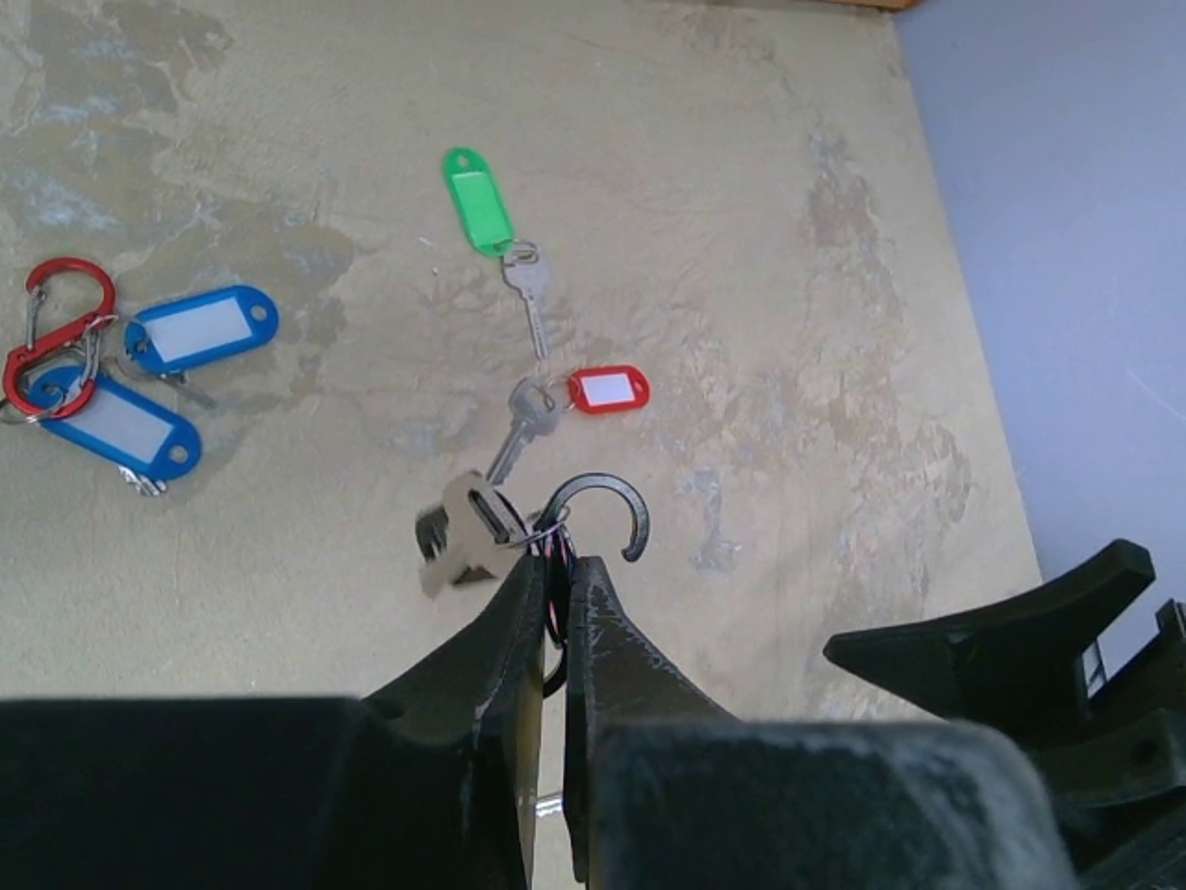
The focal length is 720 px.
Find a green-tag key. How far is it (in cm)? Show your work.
Pixel: (486, 208)
Opposite edges: (458, 147), (499, 256)
Size in pixels = √((499 − 458)² + (256 − 147)²) = 116 px
True size ≈ 5.0 cm
Distance = focal length × true size / size in pixels = 720 × 5.0 / 116 = 31.0 cm
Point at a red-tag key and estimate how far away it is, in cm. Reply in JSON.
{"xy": [573, 395], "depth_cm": 33.1}
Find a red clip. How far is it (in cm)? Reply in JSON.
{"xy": [50, 321], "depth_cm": 21.8}
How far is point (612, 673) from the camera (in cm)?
8.4
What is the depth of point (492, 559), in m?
0.15
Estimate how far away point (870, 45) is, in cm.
53.0
